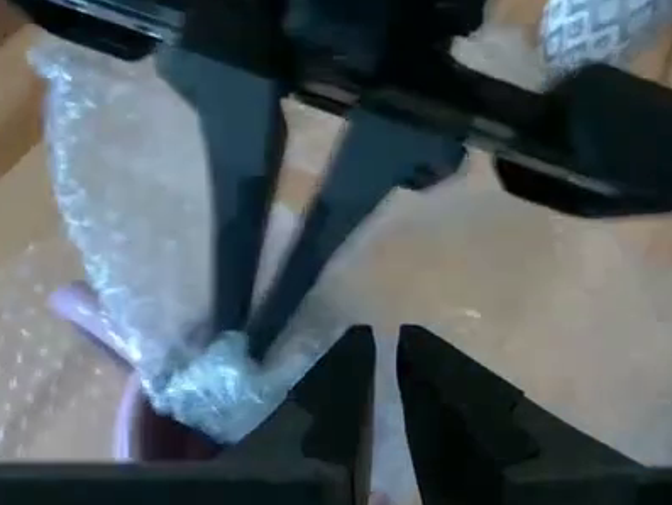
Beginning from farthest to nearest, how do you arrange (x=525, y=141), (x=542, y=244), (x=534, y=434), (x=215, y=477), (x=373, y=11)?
(x=542, y=244) > (x=525, y=141) > (x=373, y=11) > (x=534, y=434) > (x=215, y=477)

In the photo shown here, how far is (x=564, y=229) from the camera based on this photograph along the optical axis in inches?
13.27

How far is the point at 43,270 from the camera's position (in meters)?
0.274

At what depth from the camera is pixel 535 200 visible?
16.2 cm

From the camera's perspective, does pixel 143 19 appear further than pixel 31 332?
No

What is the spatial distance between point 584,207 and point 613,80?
0.036m

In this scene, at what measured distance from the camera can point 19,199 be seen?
0.950 feet

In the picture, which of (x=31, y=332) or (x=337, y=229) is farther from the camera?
(x=31, y=332)

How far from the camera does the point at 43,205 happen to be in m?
0.290

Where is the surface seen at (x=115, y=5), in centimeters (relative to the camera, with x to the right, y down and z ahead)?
(-5.6, -6.3, 13.9)

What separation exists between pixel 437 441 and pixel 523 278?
25.3 centimetres

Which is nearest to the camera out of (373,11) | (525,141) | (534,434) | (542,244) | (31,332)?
(534,434)

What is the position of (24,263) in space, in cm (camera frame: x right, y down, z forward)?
(-15.7, 0.6, 27.4)

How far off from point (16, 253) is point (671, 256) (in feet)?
1.244

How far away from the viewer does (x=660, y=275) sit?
1.099ft

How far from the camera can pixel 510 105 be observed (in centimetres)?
14.0

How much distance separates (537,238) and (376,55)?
0.244 metres

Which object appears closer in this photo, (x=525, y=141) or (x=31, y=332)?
(x=525, y=141)

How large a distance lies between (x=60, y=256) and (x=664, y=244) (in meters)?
0.356

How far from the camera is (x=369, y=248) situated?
30.5 centimetres

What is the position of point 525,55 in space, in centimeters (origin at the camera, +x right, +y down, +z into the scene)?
(13.9, -14.5, 40.1)

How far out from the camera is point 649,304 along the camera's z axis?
12.67 inches

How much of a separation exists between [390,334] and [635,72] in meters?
0.307
